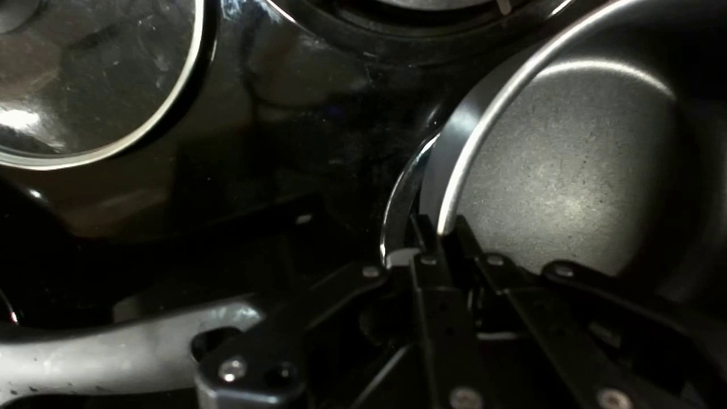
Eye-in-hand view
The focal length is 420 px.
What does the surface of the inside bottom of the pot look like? It is dark grey with a fine speckled texture.
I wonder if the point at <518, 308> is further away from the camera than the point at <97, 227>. no
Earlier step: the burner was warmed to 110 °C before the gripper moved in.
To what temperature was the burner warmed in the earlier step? 110 °C
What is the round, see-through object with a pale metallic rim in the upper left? A glass lid
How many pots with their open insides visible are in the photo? One
